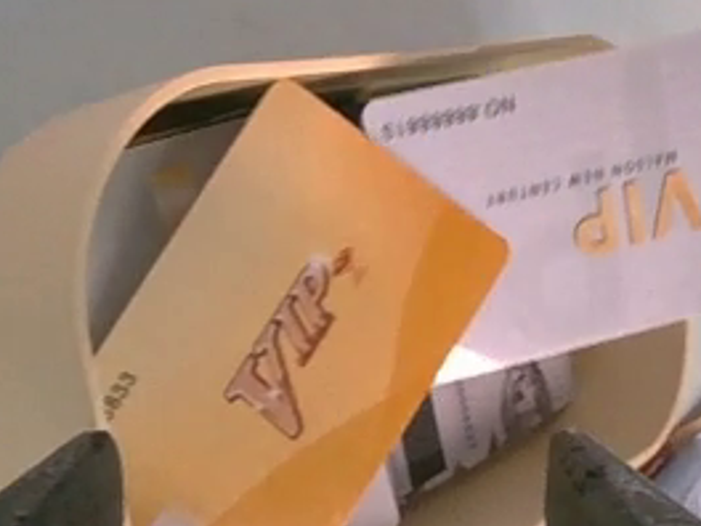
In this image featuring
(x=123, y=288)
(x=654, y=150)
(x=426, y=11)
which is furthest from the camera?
(x=426, y=11)

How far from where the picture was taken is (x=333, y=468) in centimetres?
20.0

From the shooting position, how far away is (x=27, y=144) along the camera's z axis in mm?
188

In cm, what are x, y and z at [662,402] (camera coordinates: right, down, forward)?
(7.8, 3.5, 28.6)

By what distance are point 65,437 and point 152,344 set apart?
2.6cm

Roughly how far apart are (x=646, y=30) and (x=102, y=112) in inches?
10.14

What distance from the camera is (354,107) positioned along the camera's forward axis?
22.4 centimetres

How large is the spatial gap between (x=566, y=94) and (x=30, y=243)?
0.336ft

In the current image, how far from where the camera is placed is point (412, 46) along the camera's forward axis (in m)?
0.29

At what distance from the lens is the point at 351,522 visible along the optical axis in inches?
8.66

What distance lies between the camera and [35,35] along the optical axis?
0.673ft

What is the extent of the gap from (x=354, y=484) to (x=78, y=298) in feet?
0.21

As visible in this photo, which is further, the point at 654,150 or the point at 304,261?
the point at 654,150

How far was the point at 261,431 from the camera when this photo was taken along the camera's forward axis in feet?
0.65

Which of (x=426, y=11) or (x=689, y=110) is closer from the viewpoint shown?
(x=689, y=110)

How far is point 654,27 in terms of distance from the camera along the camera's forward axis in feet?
1.29

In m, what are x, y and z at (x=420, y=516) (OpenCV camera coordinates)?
(0.015, 0.054, 0.242)

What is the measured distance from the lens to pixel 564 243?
0.22m

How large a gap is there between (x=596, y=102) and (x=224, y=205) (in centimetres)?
7.4

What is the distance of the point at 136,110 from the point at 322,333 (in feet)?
0.17

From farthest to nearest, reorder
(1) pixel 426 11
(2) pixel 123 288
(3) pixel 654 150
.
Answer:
(1) pixel 426 11, (3) pixel 654 150, (2) pixel 123 288

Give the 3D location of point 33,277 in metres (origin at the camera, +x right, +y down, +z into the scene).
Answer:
(-0.047, 0.002, 0.169)
